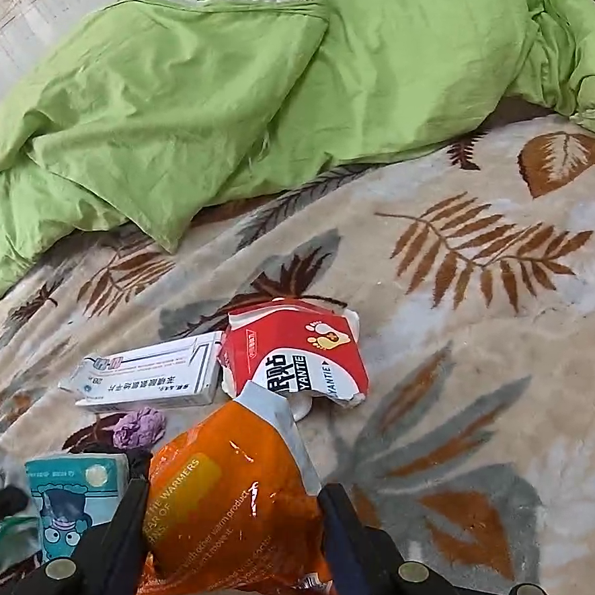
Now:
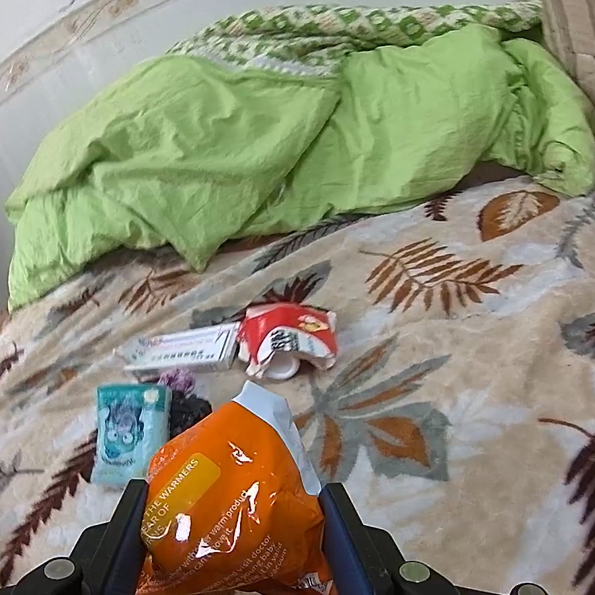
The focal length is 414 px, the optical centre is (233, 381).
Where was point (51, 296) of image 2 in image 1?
[10, 295]
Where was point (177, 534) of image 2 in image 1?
moved
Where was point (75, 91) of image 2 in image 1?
[20, 62]
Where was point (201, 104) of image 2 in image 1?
[154, 49]
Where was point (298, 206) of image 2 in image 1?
[288, 159]
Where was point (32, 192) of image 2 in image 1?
out of view
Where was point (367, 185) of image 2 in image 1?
[372, 128]
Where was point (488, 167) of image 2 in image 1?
[512, 104]
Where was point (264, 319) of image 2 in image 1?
[255, 330]
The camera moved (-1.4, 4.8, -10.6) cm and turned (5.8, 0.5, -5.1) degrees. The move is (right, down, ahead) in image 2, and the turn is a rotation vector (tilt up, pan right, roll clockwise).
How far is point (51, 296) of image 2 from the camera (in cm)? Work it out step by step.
Same point in image 1: (10, 295)
Lens distortion: too large to triangulate
Depth by eye ≈ 69.7 cm
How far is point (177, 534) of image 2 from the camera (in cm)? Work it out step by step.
Same point in image 1: it moved, so can't triangulate
Depth by eye ≈ 10.5 cm
